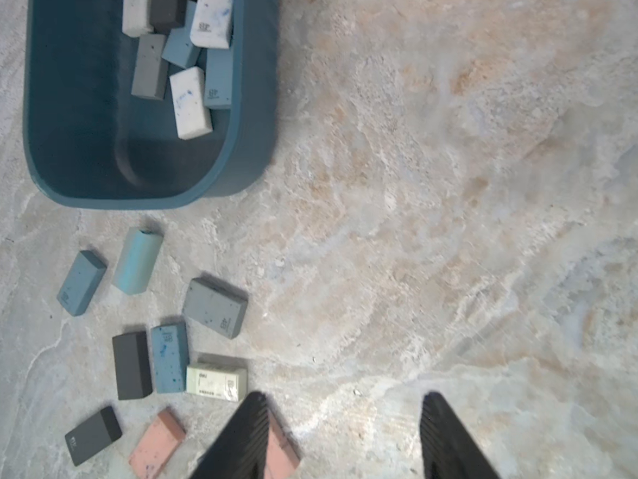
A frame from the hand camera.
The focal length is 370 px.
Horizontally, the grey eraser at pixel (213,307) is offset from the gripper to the left.
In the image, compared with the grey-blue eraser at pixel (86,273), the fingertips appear lower.
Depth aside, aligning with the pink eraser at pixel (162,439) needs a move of 134 mm to the left and 171 mm down.
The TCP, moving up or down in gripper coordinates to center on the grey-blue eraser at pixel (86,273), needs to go 89 mm down.
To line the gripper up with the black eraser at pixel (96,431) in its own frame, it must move 184 mm down.
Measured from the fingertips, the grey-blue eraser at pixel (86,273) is 286 mm away.
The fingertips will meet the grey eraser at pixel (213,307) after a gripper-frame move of 95 mm to the left, 86 mm down and 136 mm forward.
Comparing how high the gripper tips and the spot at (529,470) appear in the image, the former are higher.
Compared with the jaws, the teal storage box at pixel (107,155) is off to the left.
